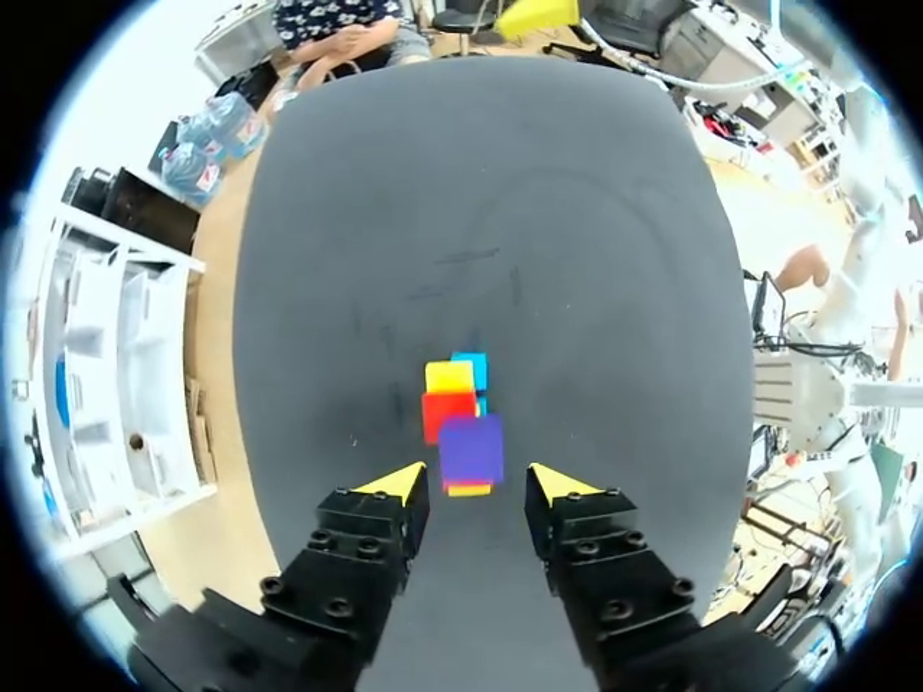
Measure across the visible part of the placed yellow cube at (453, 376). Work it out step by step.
Real size: about 3.3 cm
Opposite edges: (424, 376), (473, 376)
Size in the image = 473 - 424 = 49 px
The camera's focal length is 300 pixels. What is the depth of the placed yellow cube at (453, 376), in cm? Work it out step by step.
Depth = focal length * real size / size in the image = 300 * 3.3 / 49 = 20.2 cm
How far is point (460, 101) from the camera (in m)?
0.306
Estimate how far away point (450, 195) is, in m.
0.298
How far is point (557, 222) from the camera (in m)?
0.297
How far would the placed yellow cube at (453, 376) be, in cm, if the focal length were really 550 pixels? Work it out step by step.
Depth = focal length * real size / size in the image = 550 * 3.3 / 49 = 37.0 cm
